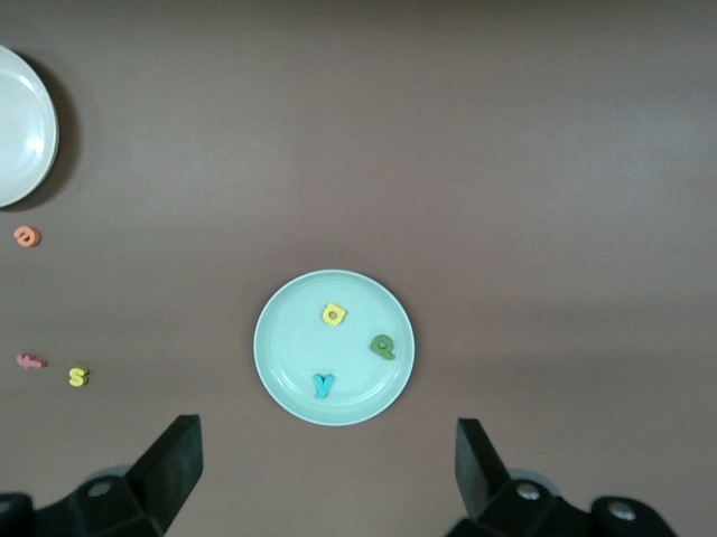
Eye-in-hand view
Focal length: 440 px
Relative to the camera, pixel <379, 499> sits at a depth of 0.584 meters.
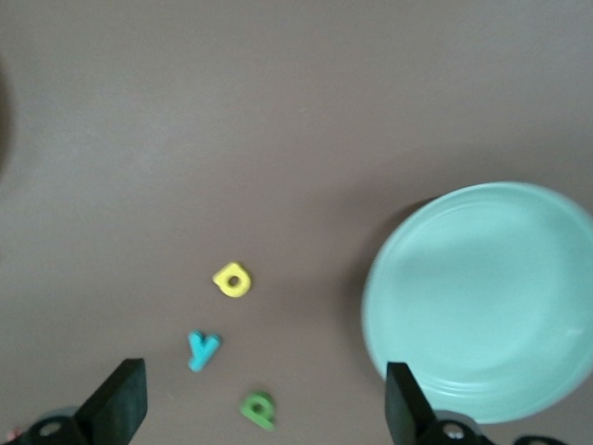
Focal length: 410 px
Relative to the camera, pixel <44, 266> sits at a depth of 0.339 meters.
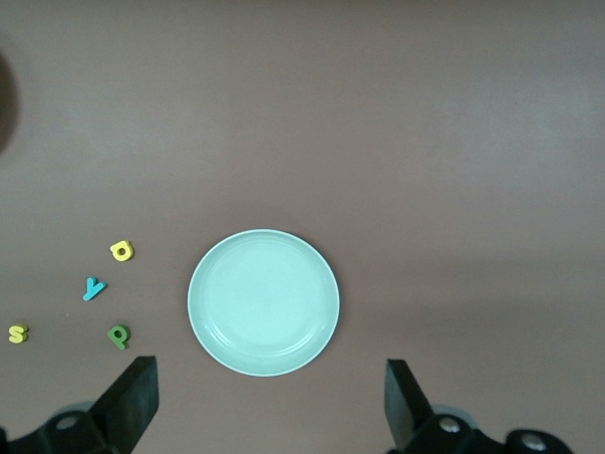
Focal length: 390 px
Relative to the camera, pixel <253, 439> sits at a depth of 0.557 meters.
